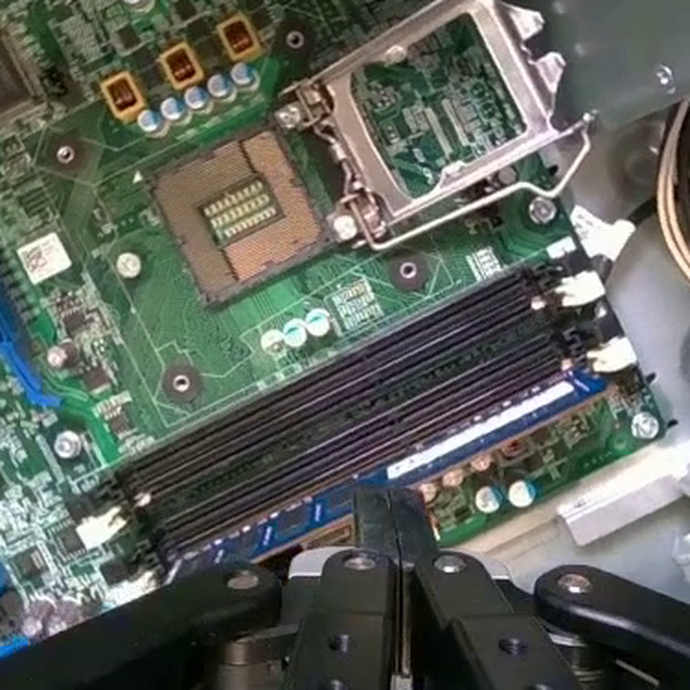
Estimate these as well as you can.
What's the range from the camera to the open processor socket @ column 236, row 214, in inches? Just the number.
8.4
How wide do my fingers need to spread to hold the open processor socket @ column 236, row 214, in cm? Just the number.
3.9
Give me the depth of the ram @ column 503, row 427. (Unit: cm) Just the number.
18.6
